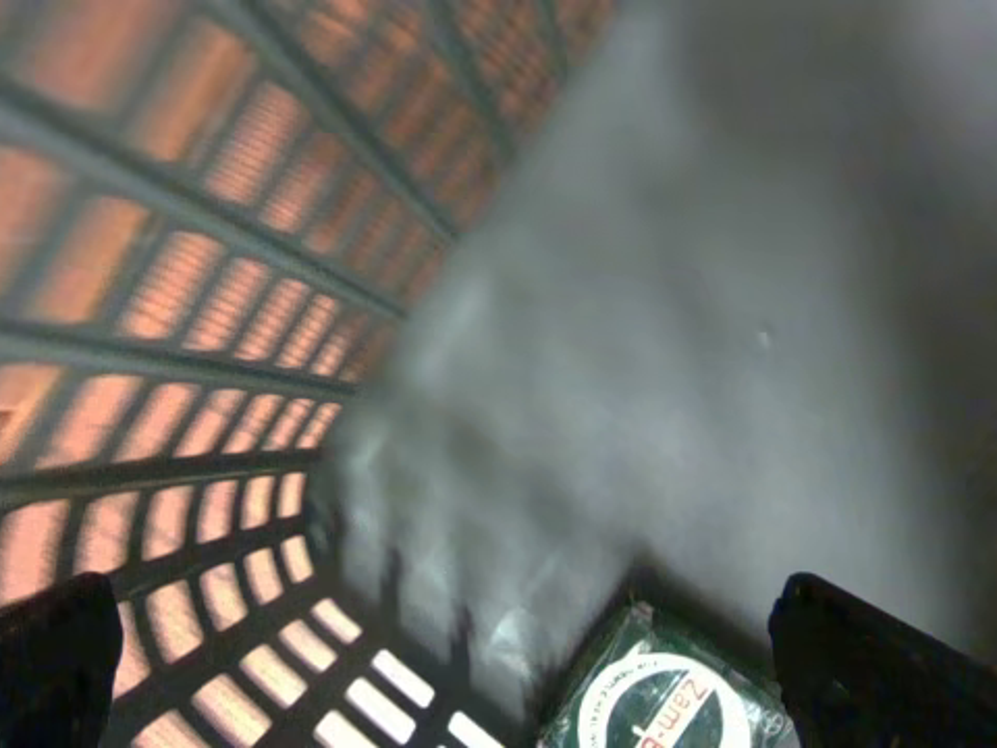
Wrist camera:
What's the left-right and up-down distance between where the gripper is pointing and the green packet? Measure in meters. Use signs: + is right and down. [0.07, 0.13]
distance from camera to the green packet? Measure in meters. 0.23
